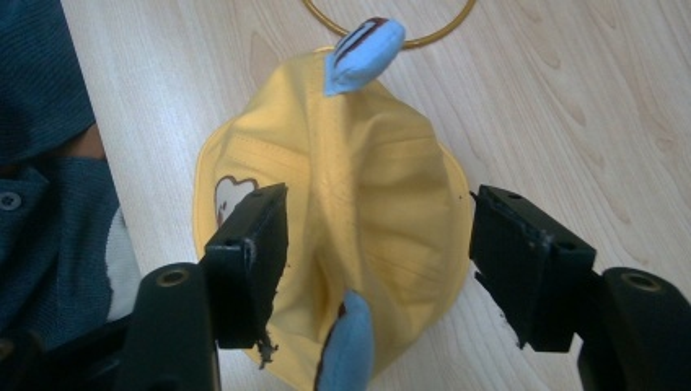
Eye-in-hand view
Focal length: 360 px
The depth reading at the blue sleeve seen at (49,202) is 10.4 inches.
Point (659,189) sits 11.0 inches from the camera.
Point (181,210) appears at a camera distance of 9.7 inches.
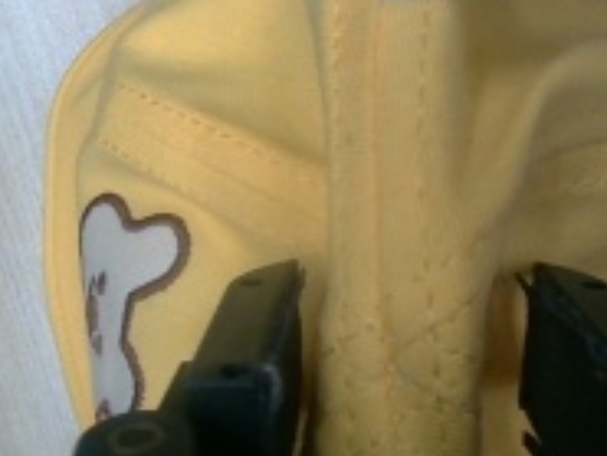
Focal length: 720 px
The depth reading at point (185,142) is 4.8 inches.
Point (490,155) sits 3.5 inches from the camera.
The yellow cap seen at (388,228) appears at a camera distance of 3.3 inches.
